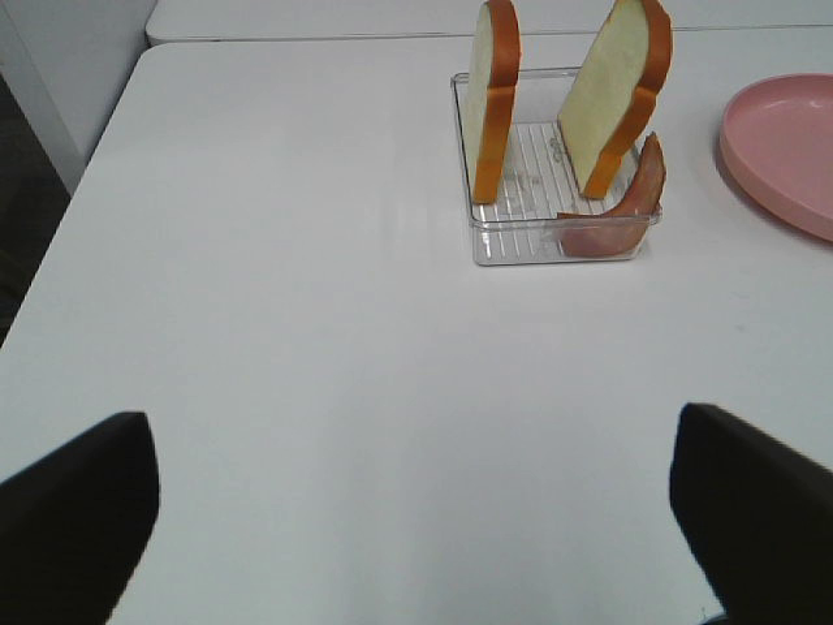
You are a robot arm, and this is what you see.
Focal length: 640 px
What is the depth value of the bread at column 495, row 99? 45.3 cm
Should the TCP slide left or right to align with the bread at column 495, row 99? right
